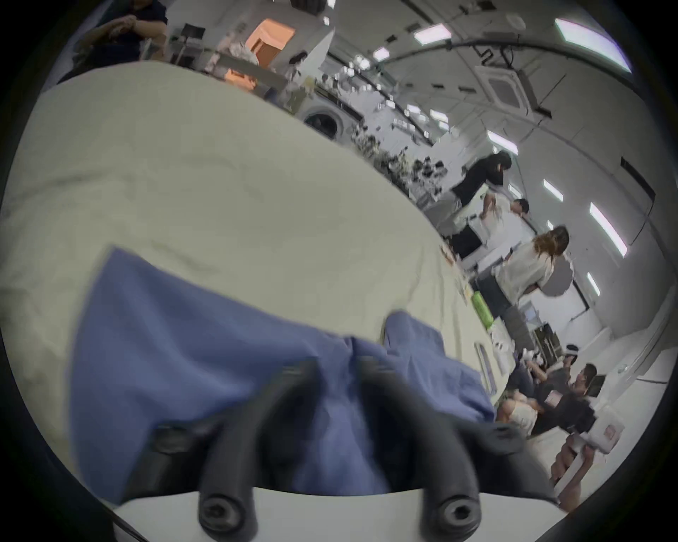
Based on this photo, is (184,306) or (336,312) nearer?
(184,306)

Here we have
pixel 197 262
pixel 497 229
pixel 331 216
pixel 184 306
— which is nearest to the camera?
pixel 184 306

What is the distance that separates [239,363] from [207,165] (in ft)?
0.754

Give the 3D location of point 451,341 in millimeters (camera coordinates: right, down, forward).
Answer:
(219, 138, 340)

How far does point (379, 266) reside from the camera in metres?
0.316

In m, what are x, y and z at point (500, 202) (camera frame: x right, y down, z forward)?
(2.033, -0.879, 1.895)

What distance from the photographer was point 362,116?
160.5cm

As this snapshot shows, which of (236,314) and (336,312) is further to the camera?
(336,312)

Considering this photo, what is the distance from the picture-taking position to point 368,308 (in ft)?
0.762

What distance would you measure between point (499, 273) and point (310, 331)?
156.0 centimetres

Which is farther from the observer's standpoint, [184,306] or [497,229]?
[497,229]

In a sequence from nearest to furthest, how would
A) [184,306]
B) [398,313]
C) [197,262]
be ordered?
1. [184,306]
2. [197,262]
3. [398,313]

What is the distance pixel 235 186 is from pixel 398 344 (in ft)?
0.858

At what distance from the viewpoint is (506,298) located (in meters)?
1.098

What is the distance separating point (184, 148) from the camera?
0.568 ft

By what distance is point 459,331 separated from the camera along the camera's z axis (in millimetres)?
404

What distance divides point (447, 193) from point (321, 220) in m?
2.001

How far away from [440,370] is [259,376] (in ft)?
0.608

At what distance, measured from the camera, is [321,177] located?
0.395 metres

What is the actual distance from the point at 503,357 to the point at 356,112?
2189 millimetres

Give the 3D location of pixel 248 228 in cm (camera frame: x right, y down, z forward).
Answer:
(-8.9, -4.2, 18.0)

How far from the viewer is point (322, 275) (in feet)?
0.699

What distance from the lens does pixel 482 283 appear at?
4.175ft
